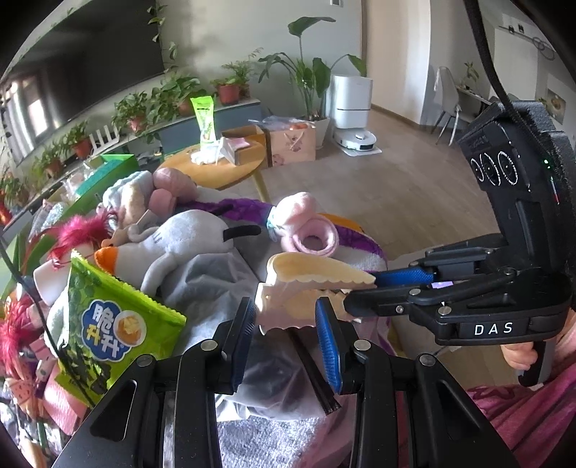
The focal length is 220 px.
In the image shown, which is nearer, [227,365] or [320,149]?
[227,365]

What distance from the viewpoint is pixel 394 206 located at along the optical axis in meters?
1.087

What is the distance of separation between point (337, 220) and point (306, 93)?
3.553ft

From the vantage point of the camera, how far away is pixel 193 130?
1.172 m

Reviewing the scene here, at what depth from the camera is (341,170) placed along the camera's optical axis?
1.326 meters

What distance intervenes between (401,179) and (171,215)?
141.9 cm

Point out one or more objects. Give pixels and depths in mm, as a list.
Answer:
- dumpling press (317, 270): 135 mm
- green snack bag (115, 324): 107 mm

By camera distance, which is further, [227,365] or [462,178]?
[462,178]

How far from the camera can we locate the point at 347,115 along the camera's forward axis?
1404 mm

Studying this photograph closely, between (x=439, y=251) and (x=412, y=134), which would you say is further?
(x=412, y=134)

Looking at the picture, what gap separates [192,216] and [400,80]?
2966mm

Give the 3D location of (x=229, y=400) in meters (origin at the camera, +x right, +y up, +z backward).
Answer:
(-0.032, -0.086, -0.098)

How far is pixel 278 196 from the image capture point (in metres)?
1.158

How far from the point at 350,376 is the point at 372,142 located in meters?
1.758

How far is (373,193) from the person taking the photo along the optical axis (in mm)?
1163

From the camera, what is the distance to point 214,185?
1.735 ft

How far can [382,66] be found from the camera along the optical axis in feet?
6.319

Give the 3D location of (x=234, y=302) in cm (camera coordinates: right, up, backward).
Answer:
(-3.4, -3.6, -13.8)
